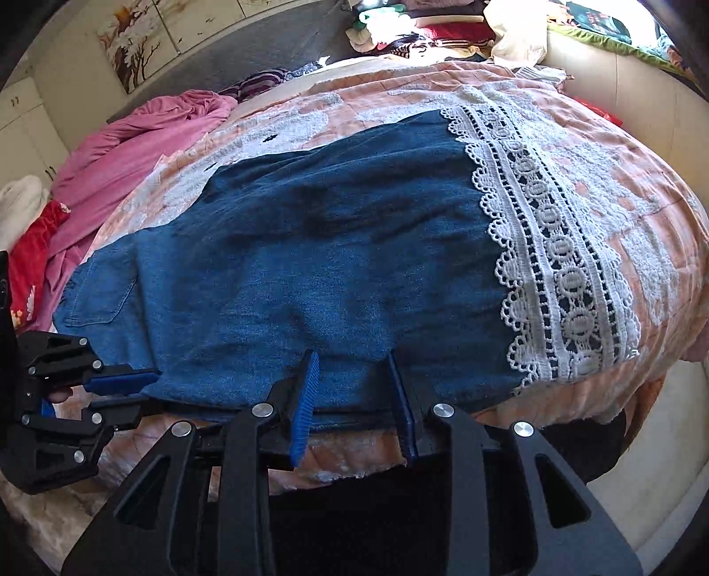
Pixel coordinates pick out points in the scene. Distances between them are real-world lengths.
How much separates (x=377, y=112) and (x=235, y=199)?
21.6cm

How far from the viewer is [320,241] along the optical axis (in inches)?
6.01

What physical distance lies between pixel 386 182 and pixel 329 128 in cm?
21.4

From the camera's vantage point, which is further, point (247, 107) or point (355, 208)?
point (247, 107)

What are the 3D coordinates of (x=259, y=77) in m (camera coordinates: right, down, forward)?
(-0.605, -1.412, 1.301)

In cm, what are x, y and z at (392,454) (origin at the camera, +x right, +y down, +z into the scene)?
(2.0, 8.2, 11.8)

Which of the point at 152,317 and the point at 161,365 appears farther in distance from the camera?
the point at 152,317

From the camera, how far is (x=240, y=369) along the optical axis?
125 mm

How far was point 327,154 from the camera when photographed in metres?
0.18

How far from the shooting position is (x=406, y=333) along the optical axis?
0.11m

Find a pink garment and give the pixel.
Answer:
(134, 145)

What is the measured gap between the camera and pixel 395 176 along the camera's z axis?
5.63 inches

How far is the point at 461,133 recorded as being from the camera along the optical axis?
14.8cm

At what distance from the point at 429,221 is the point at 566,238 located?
0.07 metres

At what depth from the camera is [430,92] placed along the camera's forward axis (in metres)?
0.30

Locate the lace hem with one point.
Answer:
[553, 249]

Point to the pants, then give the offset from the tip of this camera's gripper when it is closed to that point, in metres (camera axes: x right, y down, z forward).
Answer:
[309, 249], offset (-0.025, -0.061, 0.024)

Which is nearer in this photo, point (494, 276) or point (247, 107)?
point (494, 276)

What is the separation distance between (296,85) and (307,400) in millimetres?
1283

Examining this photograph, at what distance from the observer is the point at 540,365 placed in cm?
9.1
